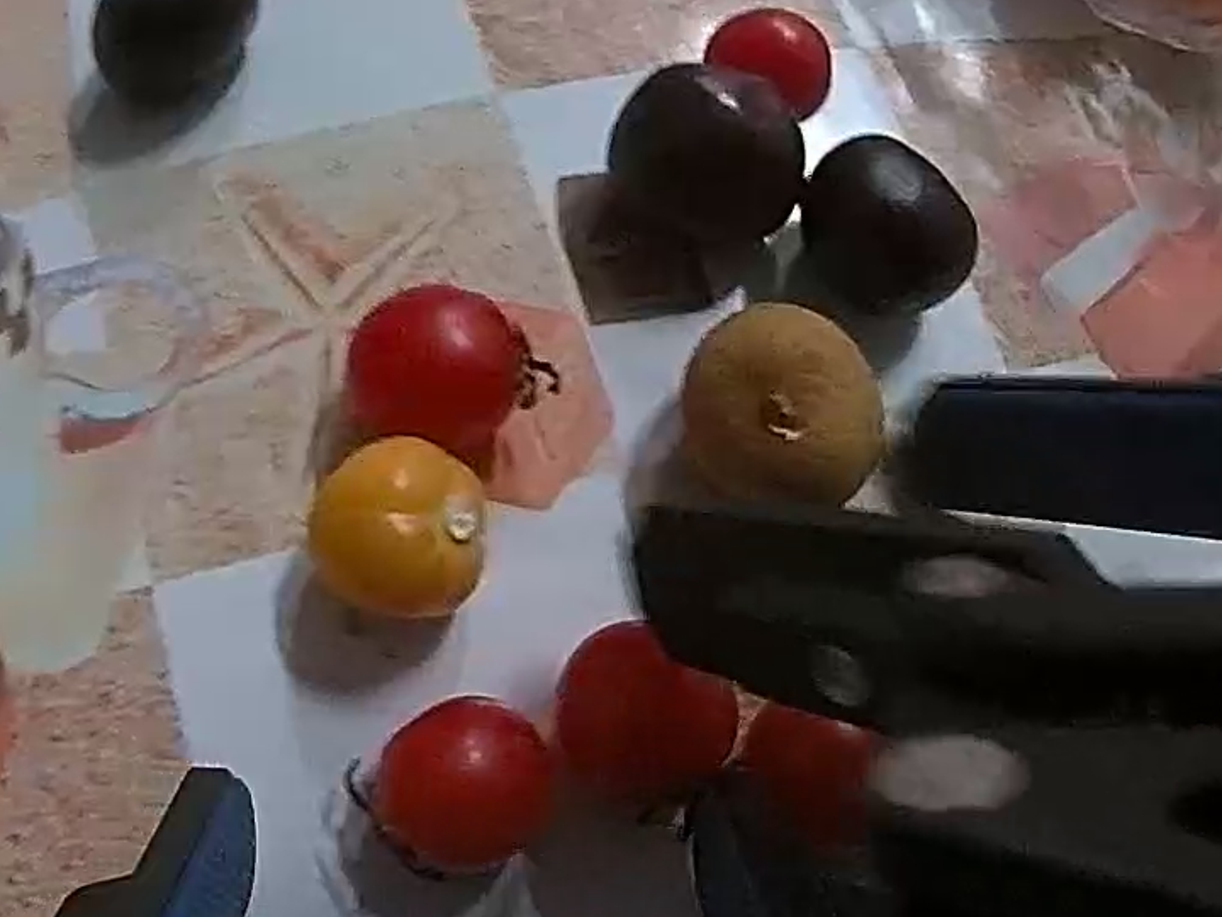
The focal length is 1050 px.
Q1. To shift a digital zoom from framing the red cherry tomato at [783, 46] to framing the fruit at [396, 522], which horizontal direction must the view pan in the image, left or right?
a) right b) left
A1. b

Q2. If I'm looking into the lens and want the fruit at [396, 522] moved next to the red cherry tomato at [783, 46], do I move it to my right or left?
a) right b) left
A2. b

